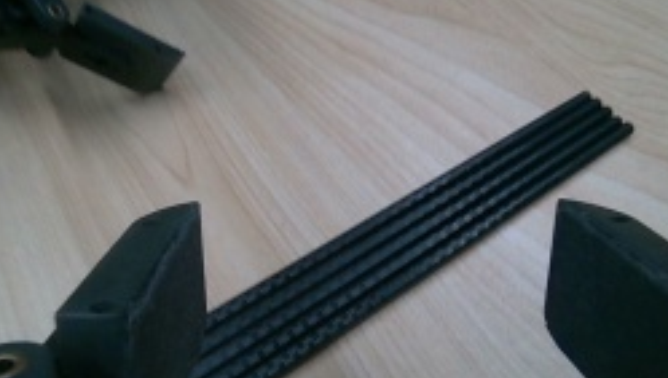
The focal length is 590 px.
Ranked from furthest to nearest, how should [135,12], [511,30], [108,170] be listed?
[135,12]
[511,30]
[108,170]

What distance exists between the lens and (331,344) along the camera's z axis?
0.16m

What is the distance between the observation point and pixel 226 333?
0.16 m

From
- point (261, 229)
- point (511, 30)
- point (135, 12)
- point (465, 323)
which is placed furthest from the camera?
point (135, 12)

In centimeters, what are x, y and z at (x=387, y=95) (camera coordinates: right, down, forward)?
(2.0, -3.5, 21.9)

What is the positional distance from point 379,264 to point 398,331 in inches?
0.81

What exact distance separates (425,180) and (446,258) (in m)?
0.03

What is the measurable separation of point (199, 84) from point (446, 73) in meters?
0.10

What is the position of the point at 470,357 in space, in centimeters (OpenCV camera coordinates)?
(3.7, 4.6, 15.7)

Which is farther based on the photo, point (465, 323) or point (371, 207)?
point (371, 207)

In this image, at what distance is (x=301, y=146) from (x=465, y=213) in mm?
63

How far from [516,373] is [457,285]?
0.096ft

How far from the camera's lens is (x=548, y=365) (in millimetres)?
154

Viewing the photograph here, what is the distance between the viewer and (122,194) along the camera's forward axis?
20.3 cm

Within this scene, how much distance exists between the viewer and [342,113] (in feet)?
0.71

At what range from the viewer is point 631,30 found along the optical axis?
227 mm

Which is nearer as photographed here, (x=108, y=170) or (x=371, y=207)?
(x=371, y=207)

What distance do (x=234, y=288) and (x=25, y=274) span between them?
7.1 cm

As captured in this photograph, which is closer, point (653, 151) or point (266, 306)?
point (266, 306)

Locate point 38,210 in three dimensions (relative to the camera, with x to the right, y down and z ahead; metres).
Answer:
(-0.103, 0.008, 0.202)

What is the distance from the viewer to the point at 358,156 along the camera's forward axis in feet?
0.67

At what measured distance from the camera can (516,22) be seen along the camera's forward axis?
0.24 metres

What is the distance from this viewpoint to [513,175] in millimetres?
188
